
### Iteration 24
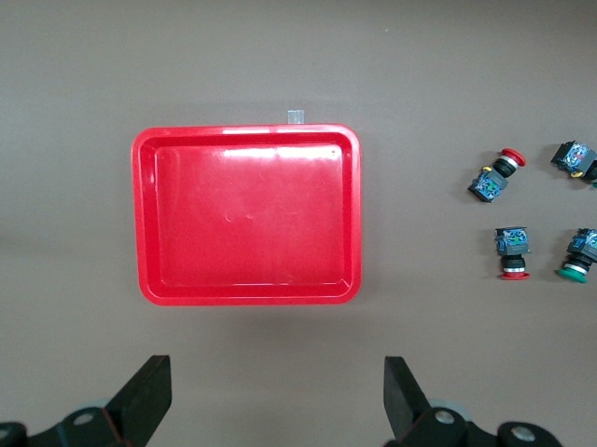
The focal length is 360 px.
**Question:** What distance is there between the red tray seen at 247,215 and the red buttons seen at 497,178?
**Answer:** Around 370 mm.

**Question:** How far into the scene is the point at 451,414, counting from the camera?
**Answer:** Looks like 104 mm.


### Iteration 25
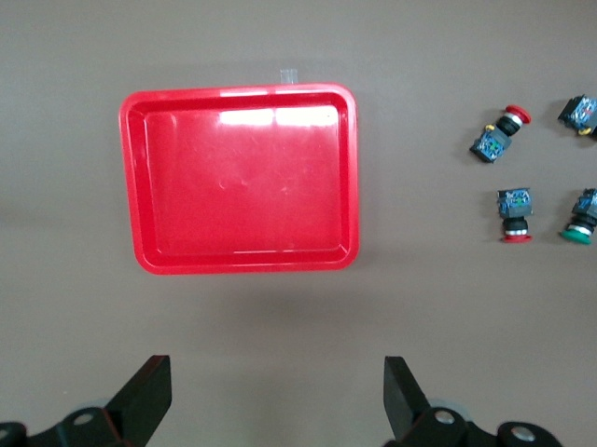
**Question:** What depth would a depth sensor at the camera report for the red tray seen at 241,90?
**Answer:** Maybe 494 mm.

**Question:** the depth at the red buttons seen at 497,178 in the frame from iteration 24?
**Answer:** Around 520 mm.

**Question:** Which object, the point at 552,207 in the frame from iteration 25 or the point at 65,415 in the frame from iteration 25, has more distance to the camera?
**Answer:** The point at 65,415 in the frame from iteration 25 sits farther back.


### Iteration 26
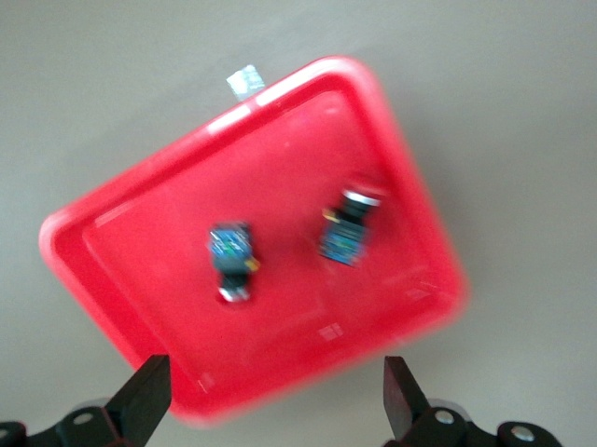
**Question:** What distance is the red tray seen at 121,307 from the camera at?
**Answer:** It's roughly 367 mm from the lens.

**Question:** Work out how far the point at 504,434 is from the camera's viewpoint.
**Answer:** I'd say 97 mm.

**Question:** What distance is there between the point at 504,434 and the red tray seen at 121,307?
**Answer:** Close to 361 mm.

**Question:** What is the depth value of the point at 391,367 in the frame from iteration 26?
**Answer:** Close to 138 mm.

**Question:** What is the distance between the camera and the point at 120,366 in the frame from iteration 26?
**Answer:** The point at 120,366 in the frame from iteration 26 sits about 405 mm away.

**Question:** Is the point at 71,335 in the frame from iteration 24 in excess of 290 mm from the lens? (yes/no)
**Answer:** yes

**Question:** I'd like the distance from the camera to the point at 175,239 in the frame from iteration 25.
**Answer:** 558 mm or so.

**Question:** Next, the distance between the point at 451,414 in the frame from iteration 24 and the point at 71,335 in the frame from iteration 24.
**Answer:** Just about 642 mm.

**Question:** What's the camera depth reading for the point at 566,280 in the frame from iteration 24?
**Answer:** 558 mm, roughly.

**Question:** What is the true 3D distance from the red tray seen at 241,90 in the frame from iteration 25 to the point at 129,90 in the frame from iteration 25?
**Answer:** Approximately 170 mm.

